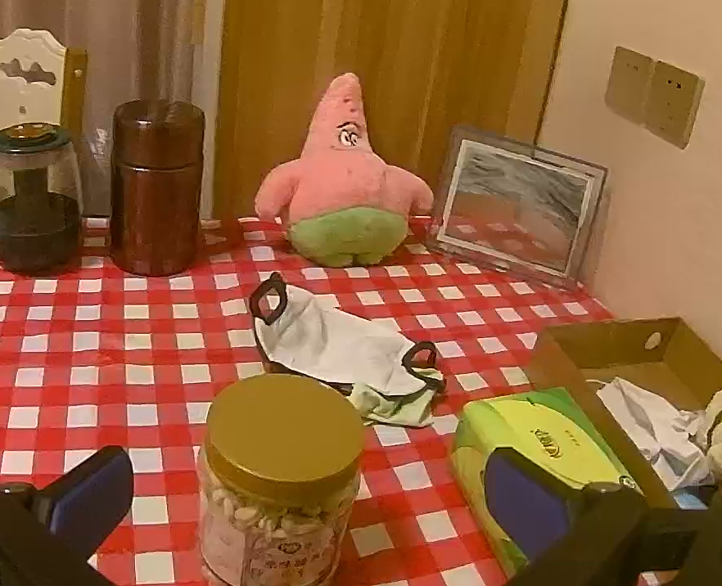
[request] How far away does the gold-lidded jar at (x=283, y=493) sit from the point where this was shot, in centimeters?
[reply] 31.5cm
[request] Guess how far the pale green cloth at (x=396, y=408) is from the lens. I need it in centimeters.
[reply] 55.2cm
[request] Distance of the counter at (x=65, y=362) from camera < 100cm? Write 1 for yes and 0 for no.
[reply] 1
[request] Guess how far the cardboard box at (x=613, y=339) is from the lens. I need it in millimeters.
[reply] 648mm
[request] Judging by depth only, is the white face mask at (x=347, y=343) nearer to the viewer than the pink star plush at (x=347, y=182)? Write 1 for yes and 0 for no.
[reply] 1
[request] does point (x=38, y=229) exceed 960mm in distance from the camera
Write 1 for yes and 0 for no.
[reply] 0
